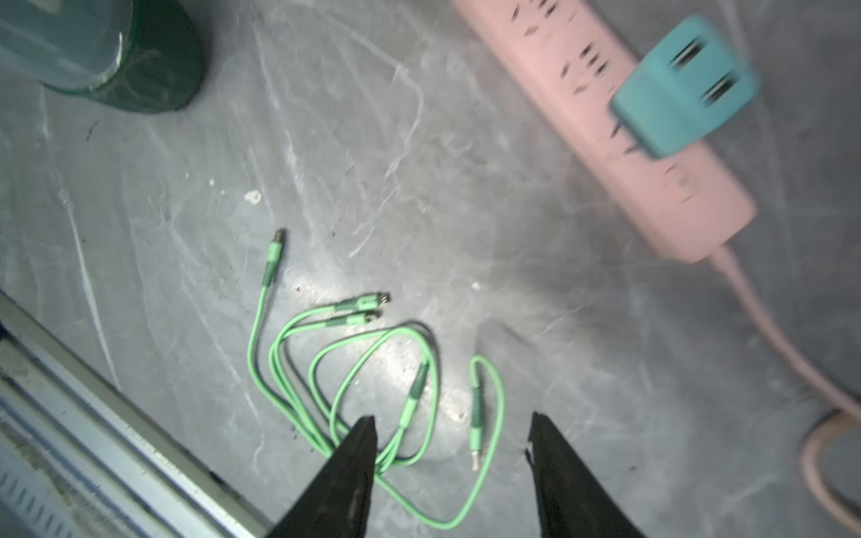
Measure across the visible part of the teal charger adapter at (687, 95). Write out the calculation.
Actual span ≈ 3.9 cm
Opposite edges: (649, 52), (716, 128)
Span in pixels = √((716 - 649)² + (128 - 52)²) = 101 px
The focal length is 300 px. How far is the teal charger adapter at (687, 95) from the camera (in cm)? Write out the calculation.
Distance = focal length × actual span / span in pixels = 300 × 3.9 / 101 = 11.6 cm
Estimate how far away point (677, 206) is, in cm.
16.3
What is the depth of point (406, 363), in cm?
22.1
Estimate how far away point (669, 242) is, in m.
0.167
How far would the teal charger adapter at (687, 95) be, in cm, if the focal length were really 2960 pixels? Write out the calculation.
Distance = focal length × actual span / span in pixels = 2960 × 3.9 / 101 = 114.3 cm
